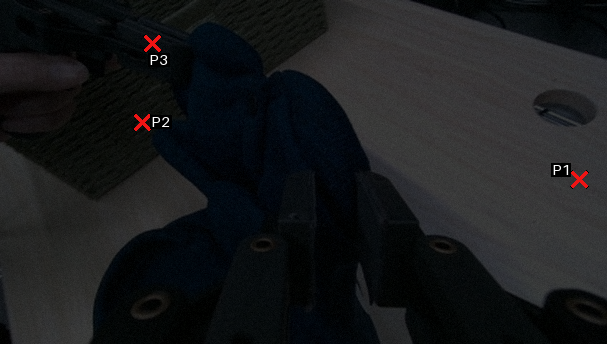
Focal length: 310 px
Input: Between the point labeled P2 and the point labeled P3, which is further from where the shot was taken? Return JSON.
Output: {"answer": "point labeled P2"}
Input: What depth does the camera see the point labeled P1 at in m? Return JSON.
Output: {"answer_m": 0.257}
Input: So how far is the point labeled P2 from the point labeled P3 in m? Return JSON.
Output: {"answer_m": 0.192}
